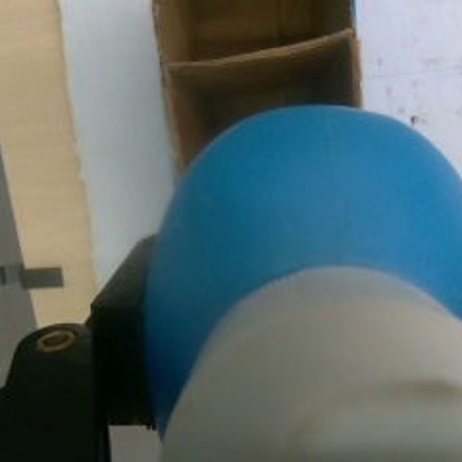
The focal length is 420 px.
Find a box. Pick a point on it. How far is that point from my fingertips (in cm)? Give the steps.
Where the fingertips would meet: at (288, 258), depth ≈ 11.4 cm
Box: at (258, 54), depth ≈ 21.3 cm
Ahead = object depth - fingertip depth = 21.3 - 11.4 = 9.9 cm
Right of the fingertips ≈ -0.6 cm
Down from the fingertips ≈ -9.7 cm
Total distance = √(ahead² + right² + down²) = √(9.9² + (-0.6)² + (-9.7)²) = 13.9 cm
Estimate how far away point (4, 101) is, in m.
0.398
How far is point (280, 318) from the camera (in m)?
0.062
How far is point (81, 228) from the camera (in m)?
0.413
